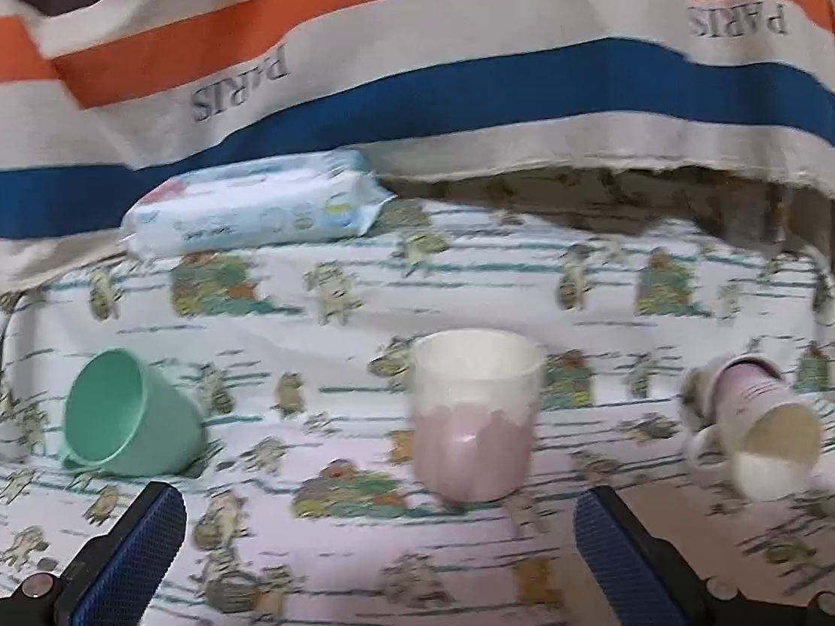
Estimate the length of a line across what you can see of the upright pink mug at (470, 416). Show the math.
Physical size ≈ 7.7 cm
Edges: (411, 416), (538, 416)
Apparent size = 538 - 411 = 127 px
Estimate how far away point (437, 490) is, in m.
0.284
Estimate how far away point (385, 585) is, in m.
0.221
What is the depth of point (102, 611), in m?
0.064
